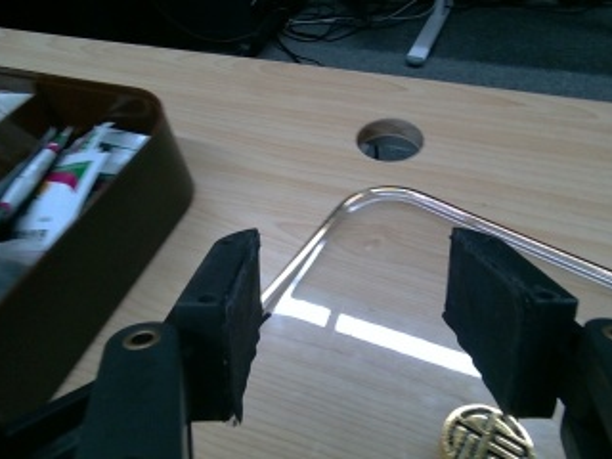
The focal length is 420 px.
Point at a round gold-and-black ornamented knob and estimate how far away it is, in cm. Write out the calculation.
Location: (484, 435)
Edges: (442, 431), (524, 431)
Size in the image = 524 − 442 = 82 px
Real size ≈ 3.2 cm
Depth = focal length × real size / size in the image = 420 × 3.2 / 82 = 16.4 cm
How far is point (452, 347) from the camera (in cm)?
20.7
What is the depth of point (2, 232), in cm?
22.7
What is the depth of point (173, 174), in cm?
25.5
